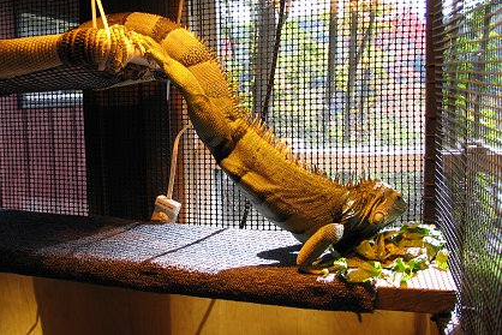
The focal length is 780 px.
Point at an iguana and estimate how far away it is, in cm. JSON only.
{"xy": [263, 151], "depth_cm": 107.3}
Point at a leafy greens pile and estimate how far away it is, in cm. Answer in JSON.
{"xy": [395, 255], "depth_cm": 104.2}
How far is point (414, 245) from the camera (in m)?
1.057
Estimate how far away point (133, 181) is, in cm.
142.6
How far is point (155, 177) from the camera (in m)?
1.408
